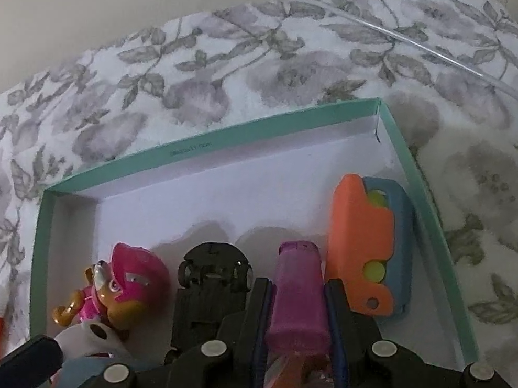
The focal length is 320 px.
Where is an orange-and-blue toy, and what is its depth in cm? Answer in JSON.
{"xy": [371, 220], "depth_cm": 15.0}
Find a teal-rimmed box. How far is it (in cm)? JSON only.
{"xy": [432, 246], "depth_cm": 14.4}
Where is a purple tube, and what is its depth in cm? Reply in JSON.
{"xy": [298, 329], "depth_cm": 8.9}
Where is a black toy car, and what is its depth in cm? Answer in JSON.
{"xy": [214, 274], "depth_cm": 14.3}
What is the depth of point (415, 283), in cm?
15.2
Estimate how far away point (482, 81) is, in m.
0.212
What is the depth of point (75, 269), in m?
0.177
